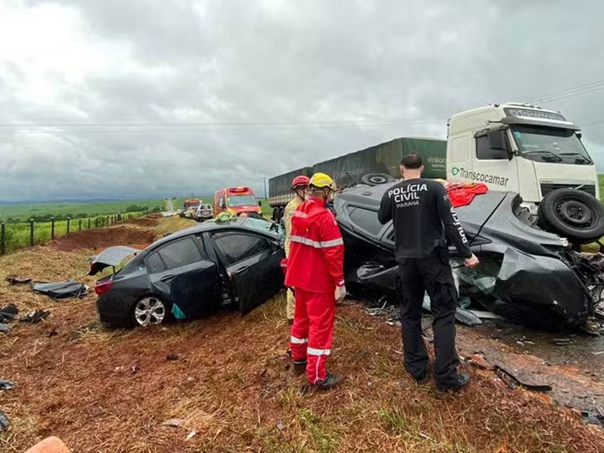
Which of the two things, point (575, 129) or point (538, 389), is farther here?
point (575, 129)

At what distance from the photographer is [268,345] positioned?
415 centimetres

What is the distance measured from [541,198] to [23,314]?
345 inches

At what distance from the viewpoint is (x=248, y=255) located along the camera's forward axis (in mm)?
5751

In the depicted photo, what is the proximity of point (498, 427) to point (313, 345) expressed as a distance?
51.3 inches

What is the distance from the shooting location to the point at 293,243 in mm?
3241

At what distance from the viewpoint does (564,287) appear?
3.56m

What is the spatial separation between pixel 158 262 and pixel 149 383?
7.02 ft

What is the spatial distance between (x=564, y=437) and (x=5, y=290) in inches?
379

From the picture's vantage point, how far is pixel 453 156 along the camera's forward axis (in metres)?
8.14

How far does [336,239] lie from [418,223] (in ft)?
2.01

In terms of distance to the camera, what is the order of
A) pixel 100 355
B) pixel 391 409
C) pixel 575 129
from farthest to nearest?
pixel 575 129
pixel 100 355
pixel 391 409

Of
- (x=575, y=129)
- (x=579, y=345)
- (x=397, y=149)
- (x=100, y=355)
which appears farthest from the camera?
(x=397, y=149)

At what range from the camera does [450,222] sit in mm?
2877

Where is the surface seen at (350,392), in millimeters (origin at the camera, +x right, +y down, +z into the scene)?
(353, 1193, 2960)

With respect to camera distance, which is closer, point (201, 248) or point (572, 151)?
point (201, 248)

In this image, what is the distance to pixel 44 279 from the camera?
10554mm

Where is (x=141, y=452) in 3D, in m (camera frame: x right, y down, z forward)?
(-1.04, 1.47, 2.76)

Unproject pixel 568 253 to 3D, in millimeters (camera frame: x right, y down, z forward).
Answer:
(2722, 272, 4093)

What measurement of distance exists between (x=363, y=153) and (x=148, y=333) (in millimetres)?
9357

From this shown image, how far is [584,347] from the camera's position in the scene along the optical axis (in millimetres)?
3737

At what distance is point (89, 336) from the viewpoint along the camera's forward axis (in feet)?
19.1

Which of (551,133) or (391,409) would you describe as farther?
(551,133)
